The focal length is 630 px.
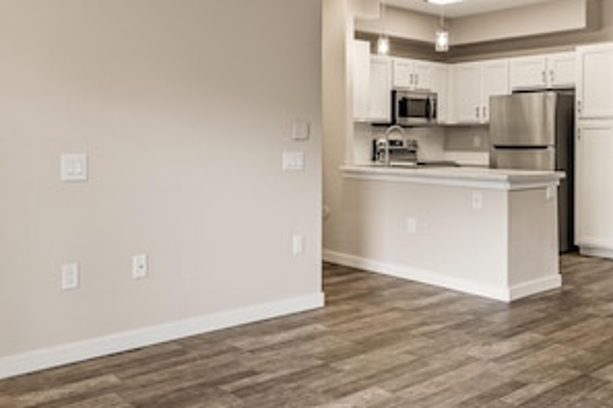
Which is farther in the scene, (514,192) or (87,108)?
(514,192)

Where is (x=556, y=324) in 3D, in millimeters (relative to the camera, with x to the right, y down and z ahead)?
(1596, 756, 4219)

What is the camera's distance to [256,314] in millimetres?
4157

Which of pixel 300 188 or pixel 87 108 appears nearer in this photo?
pixel 87 108

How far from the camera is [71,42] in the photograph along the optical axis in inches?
124

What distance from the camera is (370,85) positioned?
6.28 meters

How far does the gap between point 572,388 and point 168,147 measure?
8.01 feet

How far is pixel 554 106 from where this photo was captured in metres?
6.43

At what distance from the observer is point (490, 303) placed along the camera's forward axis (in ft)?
15.4

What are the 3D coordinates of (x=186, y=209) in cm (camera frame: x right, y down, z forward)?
(-72, 2, 373)

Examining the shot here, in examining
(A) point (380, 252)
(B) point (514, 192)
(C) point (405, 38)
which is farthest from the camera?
(C) point (405, 38)

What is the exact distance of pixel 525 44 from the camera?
7.32 m

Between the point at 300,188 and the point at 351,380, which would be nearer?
the point at 351,380

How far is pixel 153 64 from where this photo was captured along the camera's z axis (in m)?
3.48

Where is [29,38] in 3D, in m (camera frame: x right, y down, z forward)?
(-1.38, -0.83, 3.01)

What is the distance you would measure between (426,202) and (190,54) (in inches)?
96.7

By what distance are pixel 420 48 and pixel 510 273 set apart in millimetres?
3713

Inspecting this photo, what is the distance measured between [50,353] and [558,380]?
2.56 metres

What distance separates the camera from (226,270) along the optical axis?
397 cm

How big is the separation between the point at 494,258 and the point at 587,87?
8.88ft

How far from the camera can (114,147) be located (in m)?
3.37

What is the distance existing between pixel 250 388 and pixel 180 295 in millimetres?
885

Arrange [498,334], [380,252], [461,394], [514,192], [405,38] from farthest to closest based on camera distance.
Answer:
[405,38]
[380,252]
[514,192]
[498,334]
[461,394]
